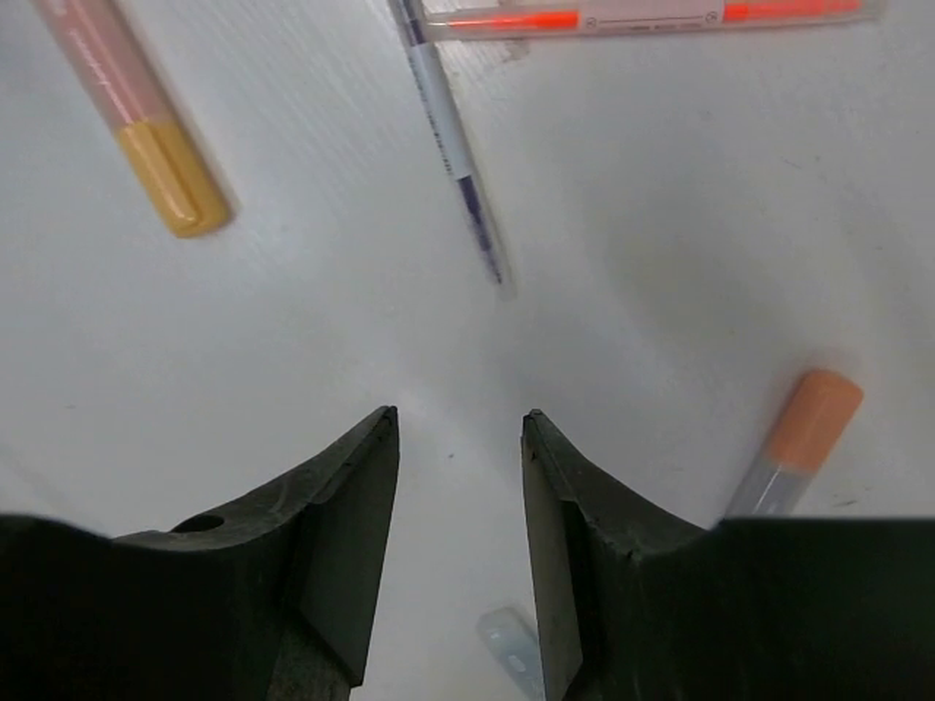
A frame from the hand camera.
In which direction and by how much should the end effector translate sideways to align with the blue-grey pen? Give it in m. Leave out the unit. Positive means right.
-0.005

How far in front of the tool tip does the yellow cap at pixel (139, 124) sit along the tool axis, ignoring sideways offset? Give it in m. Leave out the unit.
0.118

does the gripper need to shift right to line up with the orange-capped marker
Yep.

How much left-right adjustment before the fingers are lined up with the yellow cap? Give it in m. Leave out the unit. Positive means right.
-0.123

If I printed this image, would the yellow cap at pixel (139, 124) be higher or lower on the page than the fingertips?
Higher.

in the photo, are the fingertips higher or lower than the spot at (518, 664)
Higher.

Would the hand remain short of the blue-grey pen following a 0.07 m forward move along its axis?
Yep.

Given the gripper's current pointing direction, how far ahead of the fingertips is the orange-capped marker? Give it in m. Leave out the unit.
0.047

